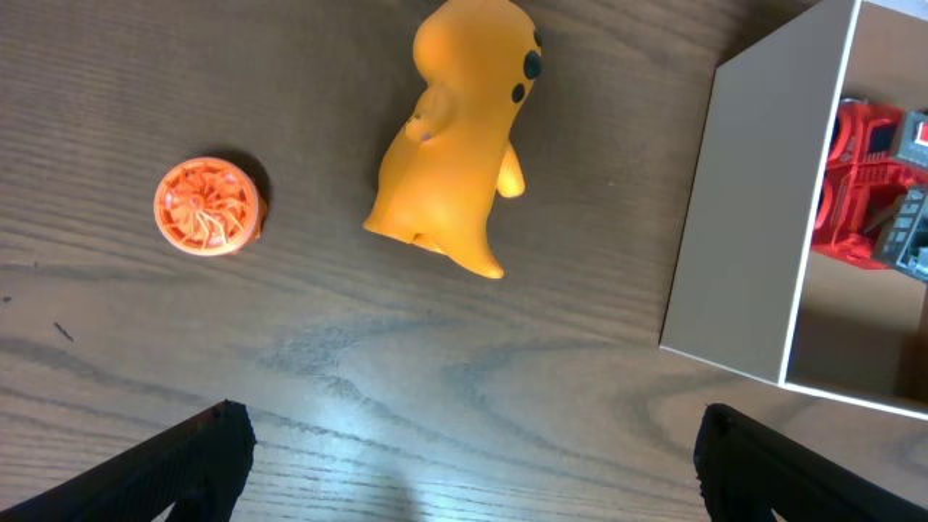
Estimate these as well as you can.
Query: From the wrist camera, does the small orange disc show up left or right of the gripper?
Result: left
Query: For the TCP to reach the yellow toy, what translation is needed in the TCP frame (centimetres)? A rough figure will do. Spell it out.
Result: one centimetre to the left, two centimetres up, fifteen centimetres forward
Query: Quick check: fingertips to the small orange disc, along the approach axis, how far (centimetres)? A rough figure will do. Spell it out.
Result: sixteen centimetres
